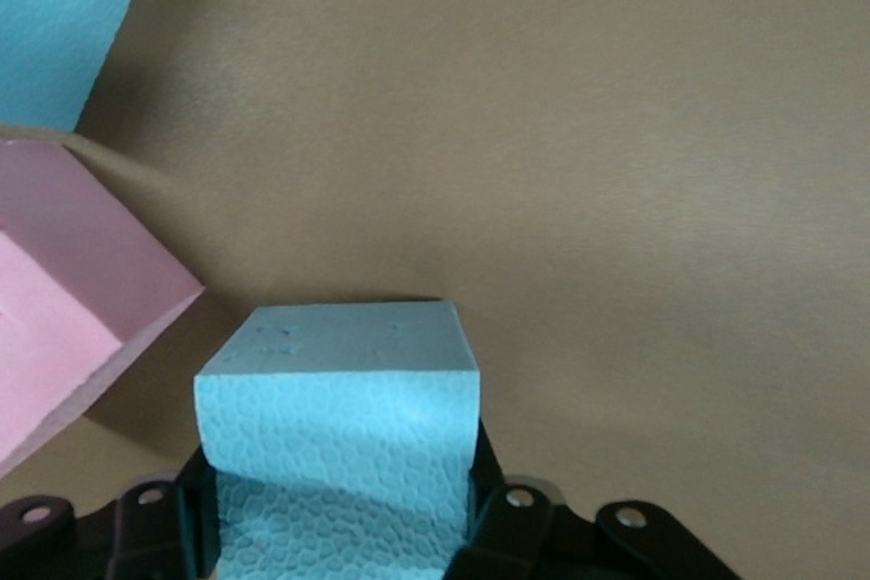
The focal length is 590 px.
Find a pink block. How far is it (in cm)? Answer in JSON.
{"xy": [35, 288], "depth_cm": 12.3}
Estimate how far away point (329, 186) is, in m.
0.179
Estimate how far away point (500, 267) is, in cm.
18.2
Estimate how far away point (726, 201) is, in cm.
17.9
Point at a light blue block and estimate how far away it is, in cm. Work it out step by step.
Position in the image: (340, 410)
Endpoints: (206, 450), (473, 450)
Size in the image = 473 - 206 = 267 px
True size ≈ 5.9 cm
Depth = focal length * true size / size in the image = 590 * 5.9 / 267 = 13.0 cm
